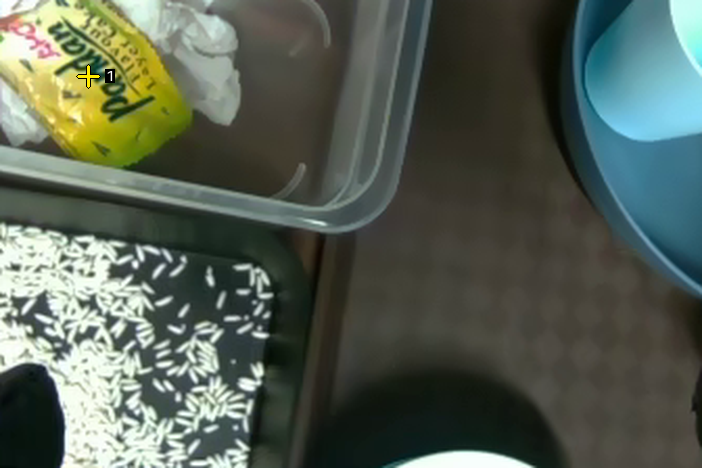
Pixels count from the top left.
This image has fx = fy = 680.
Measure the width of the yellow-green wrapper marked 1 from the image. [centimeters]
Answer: 6.4 cm
